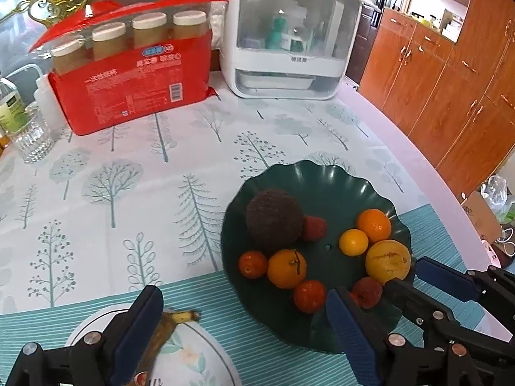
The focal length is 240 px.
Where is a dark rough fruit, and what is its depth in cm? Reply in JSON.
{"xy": [275, 216], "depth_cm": 23.1}
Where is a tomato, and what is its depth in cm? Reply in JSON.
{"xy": [310, 293], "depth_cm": 21.3}
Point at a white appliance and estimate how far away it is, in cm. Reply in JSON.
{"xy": [290, 22], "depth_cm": 32.5}
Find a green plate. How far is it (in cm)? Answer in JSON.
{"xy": [327, 193], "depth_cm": 31.0}
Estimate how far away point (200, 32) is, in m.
0.301
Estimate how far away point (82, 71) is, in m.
0.257
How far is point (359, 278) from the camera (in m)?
0.251
